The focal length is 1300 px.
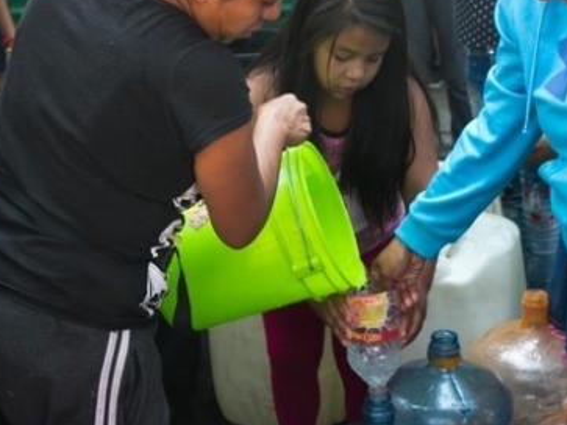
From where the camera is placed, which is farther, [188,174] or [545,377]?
[545,377]

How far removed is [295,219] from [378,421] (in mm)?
646

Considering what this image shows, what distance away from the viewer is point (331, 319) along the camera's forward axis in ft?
9.54

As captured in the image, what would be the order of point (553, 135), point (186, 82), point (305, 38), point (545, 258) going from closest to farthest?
point (186, 82)
point (553, 135)
point (305, 38)
point (545, 258)

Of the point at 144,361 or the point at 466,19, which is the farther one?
the point at 466,19

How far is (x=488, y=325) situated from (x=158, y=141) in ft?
6.22

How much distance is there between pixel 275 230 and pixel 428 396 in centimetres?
93

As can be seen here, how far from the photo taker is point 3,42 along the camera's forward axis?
5570 millimetres

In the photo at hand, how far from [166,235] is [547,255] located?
2267 mm

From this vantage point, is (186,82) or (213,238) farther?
(213,238)

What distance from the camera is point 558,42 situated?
2316mm

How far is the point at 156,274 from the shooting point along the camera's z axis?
2.22m

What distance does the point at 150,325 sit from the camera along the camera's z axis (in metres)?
2.29

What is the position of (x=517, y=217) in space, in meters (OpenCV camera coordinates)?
(0.81, 0.02, 4.47)

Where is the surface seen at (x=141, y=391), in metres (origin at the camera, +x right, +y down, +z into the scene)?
(-0.25, 0.31, 2.27)

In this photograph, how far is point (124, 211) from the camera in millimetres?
2123

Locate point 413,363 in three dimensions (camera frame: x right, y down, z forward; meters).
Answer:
(0.34, 0.39, 3.35)

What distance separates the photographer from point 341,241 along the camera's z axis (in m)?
2.68

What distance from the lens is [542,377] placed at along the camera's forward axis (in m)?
3.41

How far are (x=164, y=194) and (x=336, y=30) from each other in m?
0.98

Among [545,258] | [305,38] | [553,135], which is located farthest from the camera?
[545,258]

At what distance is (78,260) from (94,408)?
26cm

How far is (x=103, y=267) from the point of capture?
217 centimetres
